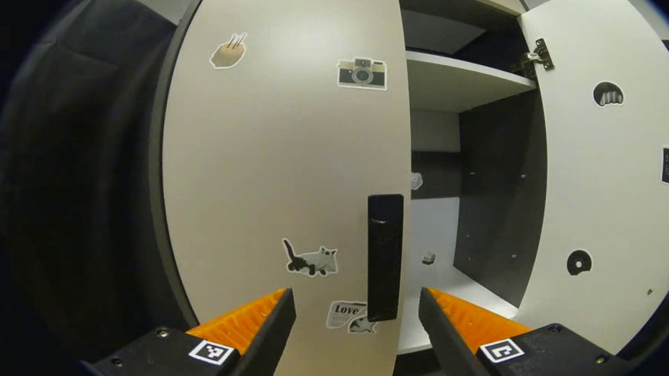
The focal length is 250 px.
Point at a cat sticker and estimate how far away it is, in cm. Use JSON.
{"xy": [313, 264], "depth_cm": 22.6}
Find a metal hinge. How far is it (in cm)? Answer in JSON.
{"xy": [540, 57], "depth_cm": 25.5}
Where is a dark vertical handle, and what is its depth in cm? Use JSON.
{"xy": [385, 204], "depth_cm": 19.5}
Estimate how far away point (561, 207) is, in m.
0.261
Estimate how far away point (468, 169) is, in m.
0.534
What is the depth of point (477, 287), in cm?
44.6
